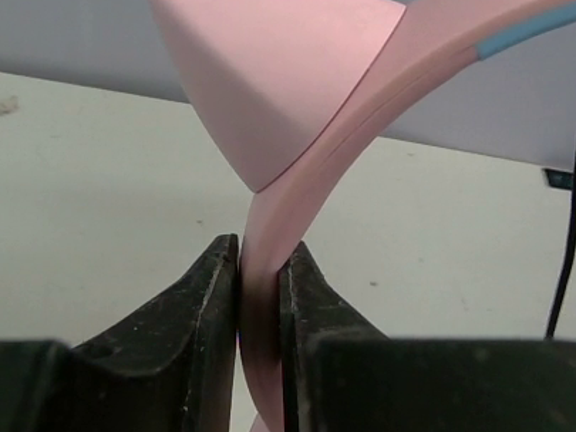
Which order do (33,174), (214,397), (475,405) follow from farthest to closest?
(33,174), (214,397), (475,405)

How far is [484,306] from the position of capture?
0.659m

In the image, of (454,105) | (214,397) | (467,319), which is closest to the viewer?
(214,397)

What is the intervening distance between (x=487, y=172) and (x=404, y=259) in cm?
20.4

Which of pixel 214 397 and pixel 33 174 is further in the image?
pixel 33 174

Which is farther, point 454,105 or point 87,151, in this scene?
point 454,105

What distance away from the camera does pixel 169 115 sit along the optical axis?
68.4cm

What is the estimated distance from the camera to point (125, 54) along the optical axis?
0.636m

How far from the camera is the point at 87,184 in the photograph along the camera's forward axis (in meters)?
0.612

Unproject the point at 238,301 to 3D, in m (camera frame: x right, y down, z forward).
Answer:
(-0.011, 0.020, 0.130)

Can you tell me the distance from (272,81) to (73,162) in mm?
571

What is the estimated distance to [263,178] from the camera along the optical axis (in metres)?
0.117

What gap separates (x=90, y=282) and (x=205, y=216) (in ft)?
0.464

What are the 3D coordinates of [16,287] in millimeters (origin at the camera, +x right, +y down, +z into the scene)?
(-264, 70, 540)

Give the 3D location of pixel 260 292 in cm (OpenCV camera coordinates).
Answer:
(-0.6, 1.7, 12.6)

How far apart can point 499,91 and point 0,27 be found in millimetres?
588

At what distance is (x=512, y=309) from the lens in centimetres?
66.6

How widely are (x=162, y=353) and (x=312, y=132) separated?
1.97 inches

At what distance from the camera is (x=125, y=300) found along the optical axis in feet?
1.840

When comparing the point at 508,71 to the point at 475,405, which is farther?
the point at 508,71

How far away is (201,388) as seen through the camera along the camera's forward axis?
0.080m

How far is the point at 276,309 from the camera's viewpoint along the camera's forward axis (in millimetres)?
127

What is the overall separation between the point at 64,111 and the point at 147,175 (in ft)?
0.427
